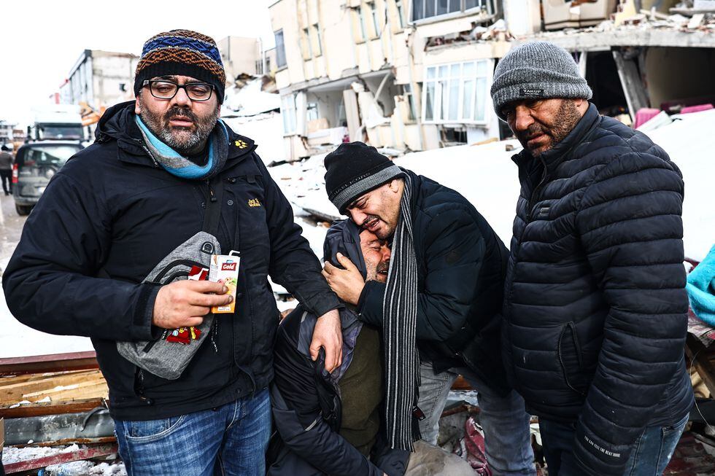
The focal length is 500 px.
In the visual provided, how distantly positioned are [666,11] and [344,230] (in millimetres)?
14987

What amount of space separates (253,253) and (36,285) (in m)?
0.74

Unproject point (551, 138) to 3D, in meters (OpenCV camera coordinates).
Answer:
(0.74, -0.38, 1.91)

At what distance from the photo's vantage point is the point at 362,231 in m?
2.46

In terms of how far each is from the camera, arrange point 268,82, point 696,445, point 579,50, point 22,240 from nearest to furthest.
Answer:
point 22,240 → point 696,445 → point 579,50 → point 268,82

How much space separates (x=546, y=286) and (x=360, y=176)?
94cm

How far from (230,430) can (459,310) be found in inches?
42.6

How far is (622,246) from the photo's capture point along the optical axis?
1606 mm

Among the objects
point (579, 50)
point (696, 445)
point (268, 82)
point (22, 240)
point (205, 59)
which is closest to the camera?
point (22, 240)

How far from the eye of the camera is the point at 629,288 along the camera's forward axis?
63.4 inches

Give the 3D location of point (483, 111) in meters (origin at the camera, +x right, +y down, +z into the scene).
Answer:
(3.74, -3.77, 14.93)

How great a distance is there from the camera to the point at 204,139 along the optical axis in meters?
1.96

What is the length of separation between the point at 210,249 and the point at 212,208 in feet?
0.58

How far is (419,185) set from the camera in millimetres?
2461

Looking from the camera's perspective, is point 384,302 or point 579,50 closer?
point 384,302

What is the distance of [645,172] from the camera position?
5.31ft

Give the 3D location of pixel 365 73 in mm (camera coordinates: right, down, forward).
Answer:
(322, -6294, 19266)

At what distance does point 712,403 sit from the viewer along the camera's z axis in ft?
10.3

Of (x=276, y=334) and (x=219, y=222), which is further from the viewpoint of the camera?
(x=276, y=334)

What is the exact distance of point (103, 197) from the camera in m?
1.72

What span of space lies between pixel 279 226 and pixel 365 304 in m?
0.53

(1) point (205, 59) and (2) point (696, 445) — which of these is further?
(2) point (696, 445)

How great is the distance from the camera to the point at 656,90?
13047mm
